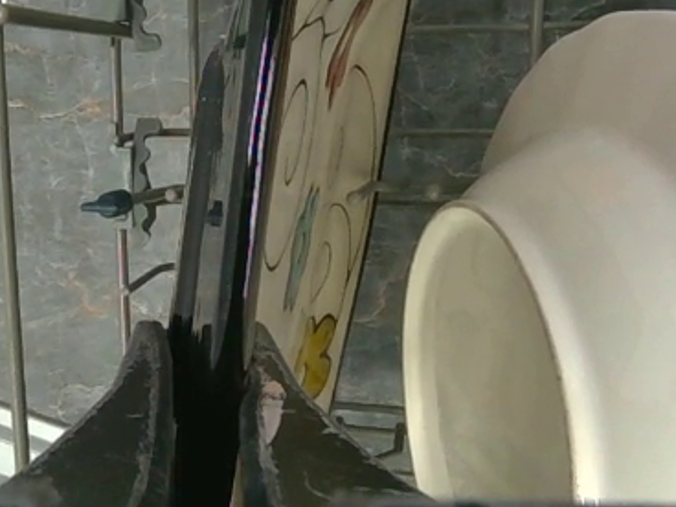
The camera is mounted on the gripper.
So how far away from us is the point at (438, 241) in this picture? No need to be exact.
Answer: 24 cm
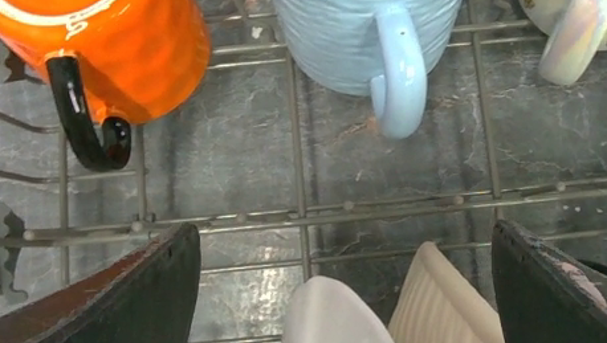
So how far away from us is the point at (573, 323) in this picture? No need to be exact.
Answer: 9 cm
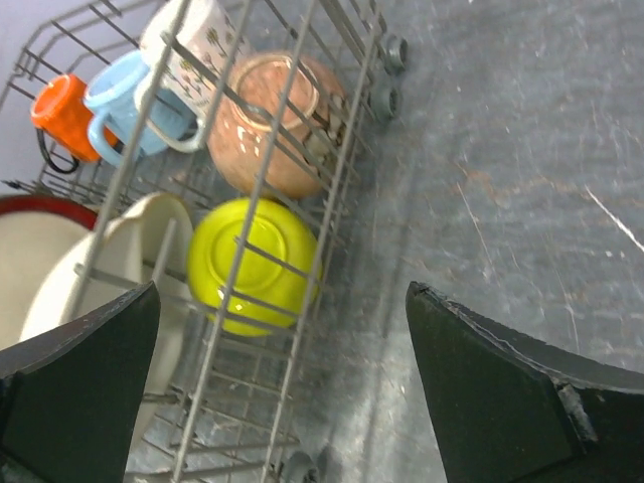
So how far away from us is the point at (115, 253) in this picture? No need to be exact.
Answer: 24 cm
